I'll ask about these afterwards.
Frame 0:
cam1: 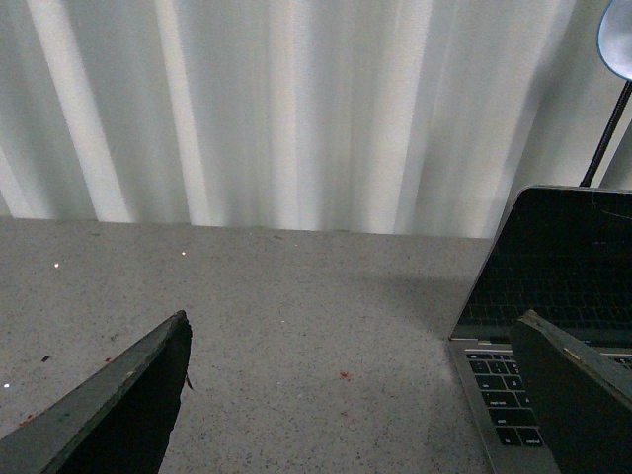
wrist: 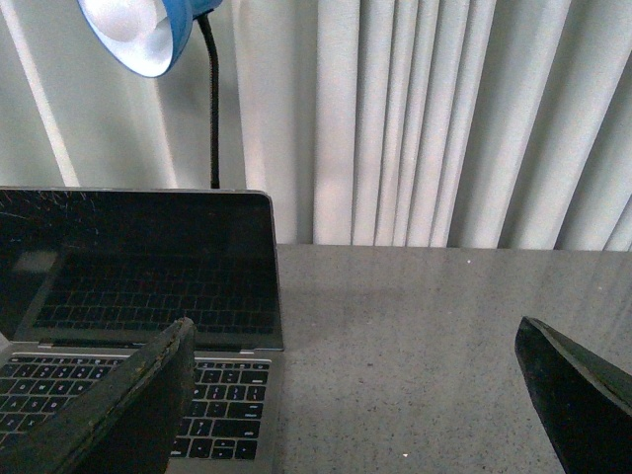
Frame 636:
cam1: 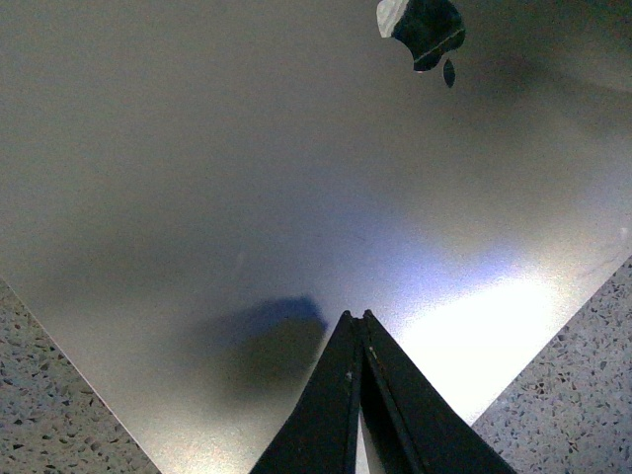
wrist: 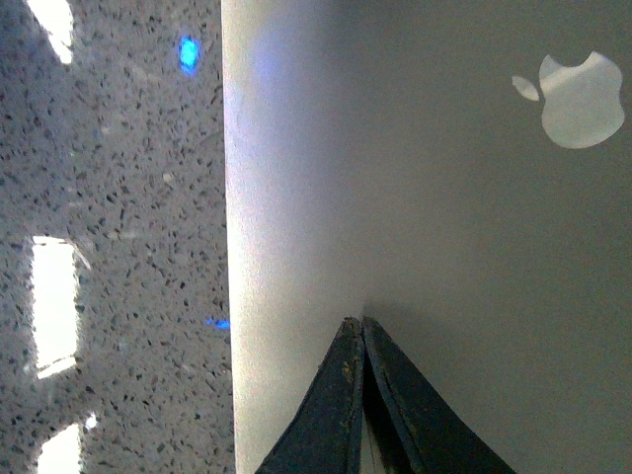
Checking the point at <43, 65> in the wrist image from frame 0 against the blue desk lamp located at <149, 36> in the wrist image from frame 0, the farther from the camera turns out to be the point at <43, 65> in the wrist image from frame 0.
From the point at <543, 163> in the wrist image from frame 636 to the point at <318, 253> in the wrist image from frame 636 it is 2.7 in.
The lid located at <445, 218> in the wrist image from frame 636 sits 4.2 in from the camera.
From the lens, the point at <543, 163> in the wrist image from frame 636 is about 4.4 in away.
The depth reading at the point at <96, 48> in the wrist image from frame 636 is 4.8 in.
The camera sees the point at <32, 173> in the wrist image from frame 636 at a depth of 4.7 in.
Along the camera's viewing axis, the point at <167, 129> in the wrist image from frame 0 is 21.2 in out.
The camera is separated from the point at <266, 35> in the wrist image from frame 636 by 4.6 in.
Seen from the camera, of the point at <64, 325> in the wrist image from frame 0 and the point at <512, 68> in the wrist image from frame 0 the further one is the point at <512, 68> in the wrist image from frame 0.
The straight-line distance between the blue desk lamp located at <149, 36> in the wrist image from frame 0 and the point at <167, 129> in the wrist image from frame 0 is 7.5 in.
